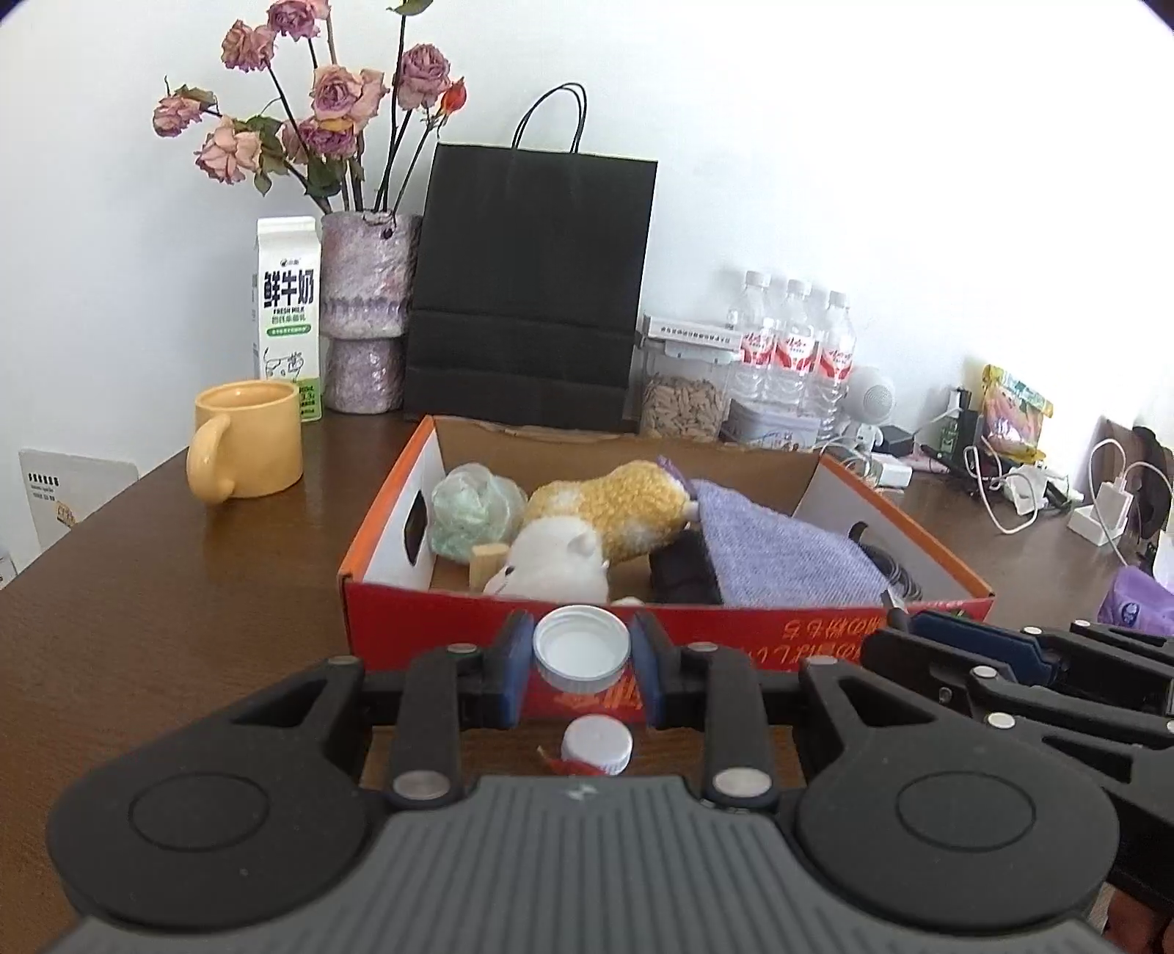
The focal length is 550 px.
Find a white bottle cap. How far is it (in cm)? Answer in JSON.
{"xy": [596, 740], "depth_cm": 21.3}
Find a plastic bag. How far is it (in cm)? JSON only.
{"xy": [478, 505], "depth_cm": 31.8}
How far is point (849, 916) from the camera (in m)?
0.04
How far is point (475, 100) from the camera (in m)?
0.56
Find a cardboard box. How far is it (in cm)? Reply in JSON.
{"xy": [409, 601], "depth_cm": 19.3}
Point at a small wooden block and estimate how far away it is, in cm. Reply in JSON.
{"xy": [486, 558], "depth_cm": 30.0}
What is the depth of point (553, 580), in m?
0.26
